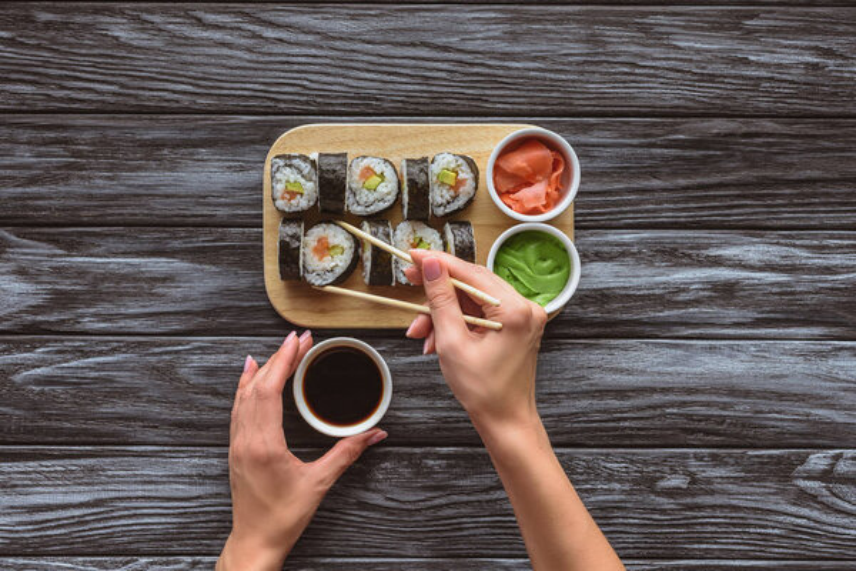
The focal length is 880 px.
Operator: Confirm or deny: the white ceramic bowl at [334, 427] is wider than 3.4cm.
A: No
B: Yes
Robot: B
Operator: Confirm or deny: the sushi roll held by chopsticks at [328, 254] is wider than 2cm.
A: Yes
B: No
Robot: A
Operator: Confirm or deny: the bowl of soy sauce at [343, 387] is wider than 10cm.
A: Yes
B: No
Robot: B
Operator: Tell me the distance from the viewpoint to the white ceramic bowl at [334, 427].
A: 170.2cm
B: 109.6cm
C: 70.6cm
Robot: C
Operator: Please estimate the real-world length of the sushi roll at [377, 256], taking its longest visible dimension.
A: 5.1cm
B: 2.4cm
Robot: A
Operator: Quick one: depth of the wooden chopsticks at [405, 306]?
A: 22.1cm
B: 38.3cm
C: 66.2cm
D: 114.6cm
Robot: C
